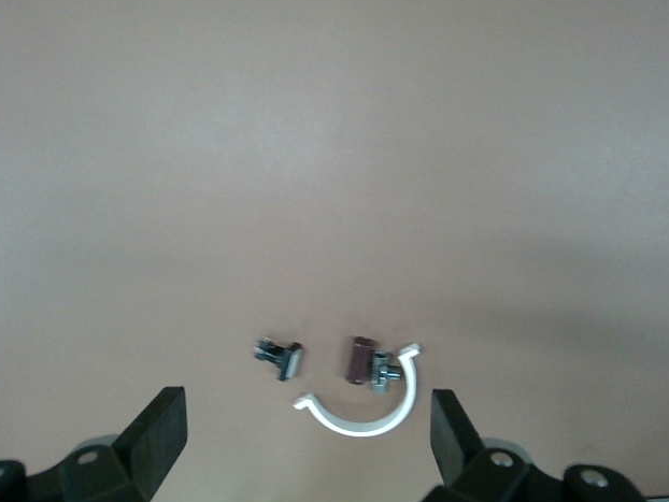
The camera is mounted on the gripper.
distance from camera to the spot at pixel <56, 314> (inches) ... 26.5
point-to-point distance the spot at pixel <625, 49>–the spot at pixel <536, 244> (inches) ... 9.7
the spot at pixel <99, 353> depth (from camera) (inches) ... 26.4
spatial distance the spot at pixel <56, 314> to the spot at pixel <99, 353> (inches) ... 3.7
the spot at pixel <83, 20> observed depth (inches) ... 23.2
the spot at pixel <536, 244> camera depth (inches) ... 21.1
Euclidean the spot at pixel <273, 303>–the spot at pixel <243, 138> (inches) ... 9.4
